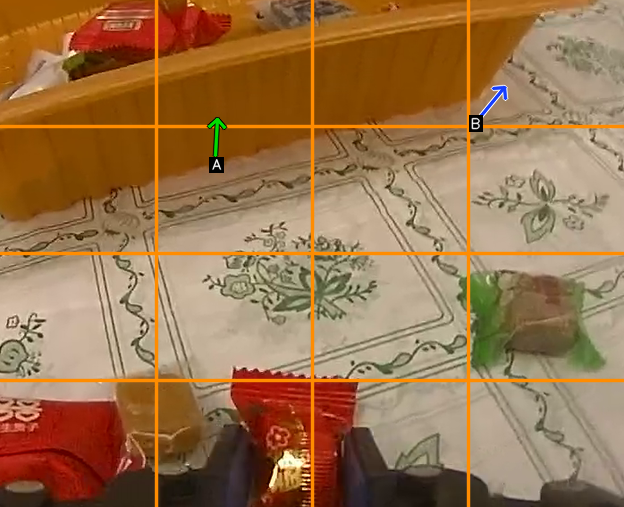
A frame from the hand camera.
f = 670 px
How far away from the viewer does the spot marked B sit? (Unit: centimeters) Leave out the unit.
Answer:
29.2
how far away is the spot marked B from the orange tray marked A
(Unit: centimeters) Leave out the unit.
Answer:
14.0
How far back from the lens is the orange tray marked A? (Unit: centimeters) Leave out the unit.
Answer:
22.8
